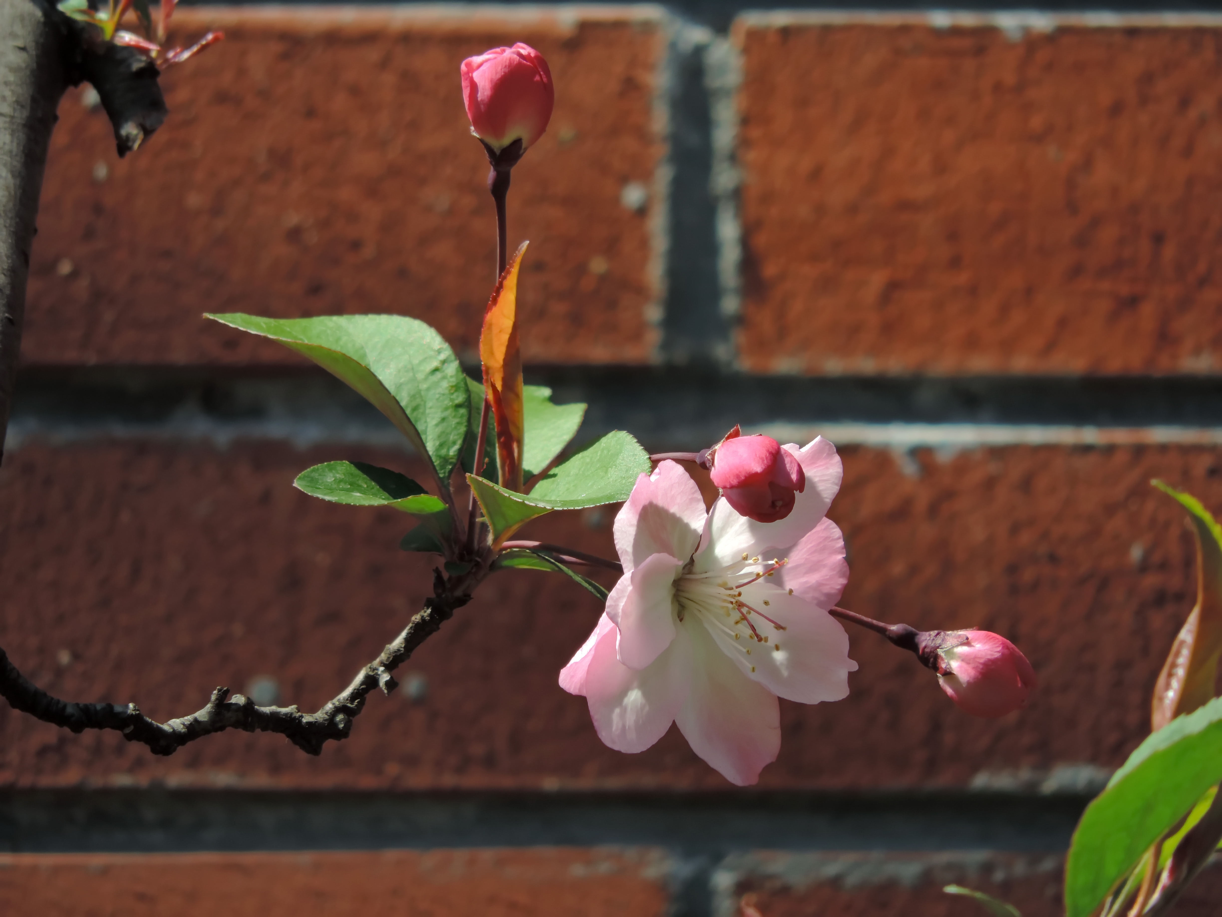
Operator: Tell me how far it is between the green leaf at (386, 372) and the pale pink petal at (727, 713).
[A] 0.5 inches
[B] 0.8 inches
[C] 1.3 inches
[D] 2.3 inches
Robot: D
Operator: how far between the orange yellow leaf at (506, 372) and the flower stem at (500, 267)
[A] 0.7 inches
[B] 1.3 inches
Robot: A
Operator: Let me know the depth of the pale pink petal at (727, 713).
[A] 11.0 inches
[B] 6.1 inches
[C] 3.3 inches
[D] 19.9 inches
Robot: B
Operator: Depth reading at the green leaf at (386, 372)?
[A] 6.1 inches
[B] 3.4 inches
Robot: A
Operator: How far is the spot at pixel (687, 515) from me, looking through this camera?
[A] 45.7 inches
[B] 5.7 inches
[C] 22.9 inches
[D] 11.5 inches
Robot: B
Operator: How much is the distance from the spot at pixel (438, 393) to the spot at pixel (687, 515)?
[A] 2.4 inches
[B] 1.3 inches
Robot: B
Operator: Please determine how far apart the spot at pixel (46, 21) and the spot at pixel (1149, 782) are.
[A] 5.9 inches
[B] 9.6 inches
Robot: A
